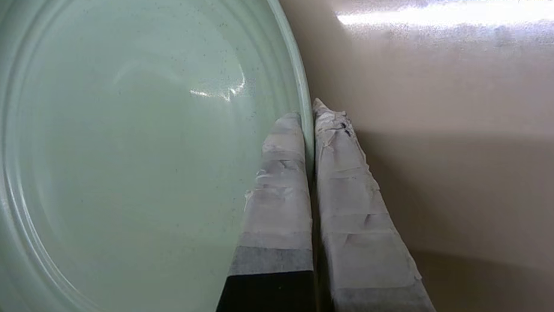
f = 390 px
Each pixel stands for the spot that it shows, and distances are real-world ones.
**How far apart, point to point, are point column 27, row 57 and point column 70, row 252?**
About 10 cm.

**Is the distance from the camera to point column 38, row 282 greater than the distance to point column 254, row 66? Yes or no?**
Yes.

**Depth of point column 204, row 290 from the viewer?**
About 17 cm.

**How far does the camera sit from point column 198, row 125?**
About 17 cm.

